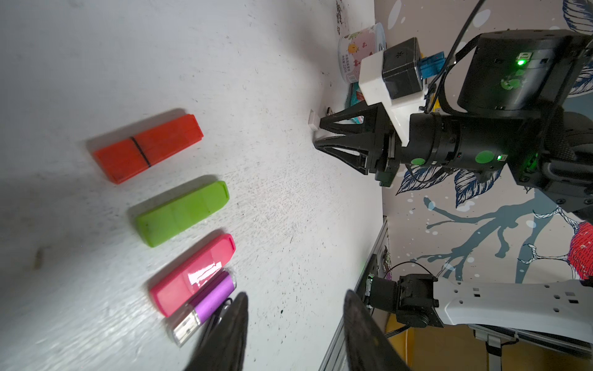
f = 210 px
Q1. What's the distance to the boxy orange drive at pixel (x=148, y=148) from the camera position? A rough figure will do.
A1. approximately 11 centimeters

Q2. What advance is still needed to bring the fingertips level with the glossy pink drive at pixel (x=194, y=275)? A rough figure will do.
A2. approximately 3 centimeters

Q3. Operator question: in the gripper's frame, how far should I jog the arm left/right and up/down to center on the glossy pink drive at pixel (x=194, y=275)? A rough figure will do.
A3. left: 6 centimeters, down: 2 centimeters

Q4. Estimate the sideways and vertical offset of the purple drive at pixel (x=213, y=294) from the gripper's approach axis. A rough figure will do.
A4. left: 6 centimeters, down: 4 centimeters

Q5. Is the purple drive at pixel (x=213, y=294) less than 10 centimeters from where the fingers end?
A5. yes

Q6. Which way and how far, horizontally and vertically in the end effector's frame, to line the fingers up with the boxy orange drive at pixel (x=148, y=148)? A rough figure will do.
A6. left: 8 centimeters, up: 5 centimeters

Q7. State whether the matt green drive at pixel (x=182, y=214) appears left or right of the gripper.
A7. left

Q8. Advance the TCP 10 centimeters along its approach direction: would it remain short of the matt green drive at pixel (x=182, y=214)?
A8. no

